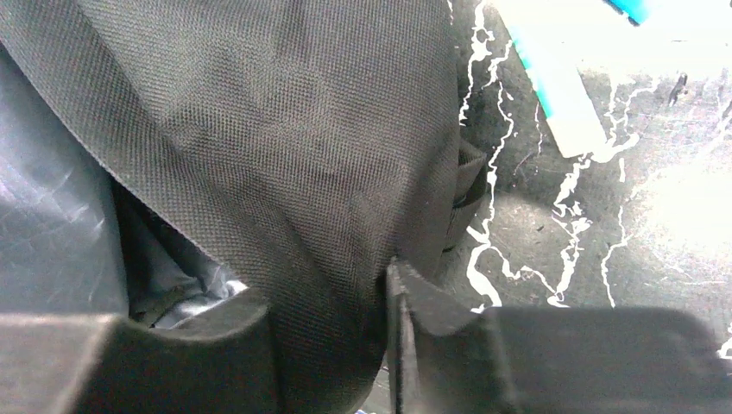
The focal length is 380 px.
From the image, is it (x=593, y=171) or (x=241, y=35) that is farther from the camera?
(x=593, y=171)

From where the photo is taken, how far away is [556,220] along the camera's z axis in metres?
0.205

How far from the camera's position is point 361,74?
0.417 ft

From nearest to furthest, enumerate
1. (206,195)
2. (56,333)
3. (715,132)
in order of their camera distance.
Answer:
(56,333) < (206,195) < (715,132)

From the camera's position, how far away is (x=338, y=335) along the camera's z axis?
116mm

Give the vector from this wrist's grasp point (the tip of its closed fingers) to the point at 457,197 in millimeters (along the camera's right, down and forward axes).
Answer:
(60, -25, 66)

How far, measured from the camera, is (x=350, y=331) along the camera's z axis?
12.1cm

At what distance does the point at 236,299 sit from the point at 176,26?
8.0 cm

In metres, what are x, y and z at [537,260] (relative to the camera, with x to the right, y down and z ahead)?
(0.099, 0.029, 0.217)

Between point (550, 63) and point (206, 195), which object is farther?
point (550, 63)

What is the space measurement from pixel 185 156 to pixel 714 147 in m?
0.211

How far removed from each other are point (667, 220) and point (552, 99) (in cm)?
8.2

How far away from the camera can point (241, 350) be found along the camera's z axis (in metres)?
0.065

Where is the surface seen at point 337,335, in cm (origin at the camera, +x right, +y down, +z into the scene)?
(-0.9, 3.9, 11.6)

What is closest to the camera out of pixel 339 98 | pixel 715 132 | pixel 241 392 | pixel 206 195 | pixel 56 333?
pixel 56 333

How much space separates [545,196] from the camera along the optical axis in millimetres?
203

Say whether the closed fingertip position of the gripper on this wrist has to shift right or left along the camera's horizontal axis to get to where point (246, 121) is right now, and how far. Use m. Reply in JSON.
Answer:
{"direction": "left", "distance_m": 0.028}

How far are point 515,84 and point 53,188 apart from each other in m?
0.226

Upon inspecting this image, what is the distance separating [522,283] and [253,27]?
0.650 ft

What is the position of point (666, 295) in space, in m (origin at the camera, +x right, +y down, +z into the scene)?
(0.153, 0.043, 0.189)

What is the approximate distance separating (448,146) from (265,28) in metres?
0.081

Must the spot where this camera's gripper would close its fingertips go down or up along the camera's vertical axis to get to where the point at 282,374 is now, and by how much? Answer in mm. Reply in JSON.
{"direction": "down", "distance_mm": 26}

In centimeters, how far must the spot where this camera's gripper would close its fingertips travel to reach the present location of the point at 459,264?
11.8

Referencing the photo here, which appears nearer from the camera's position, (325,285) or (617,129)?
(325,285)

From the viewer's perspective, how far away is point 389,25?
0.442ft

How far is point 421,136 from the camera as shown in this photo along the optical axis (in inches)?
5.41

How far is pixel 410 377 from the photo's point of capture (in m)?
0.079
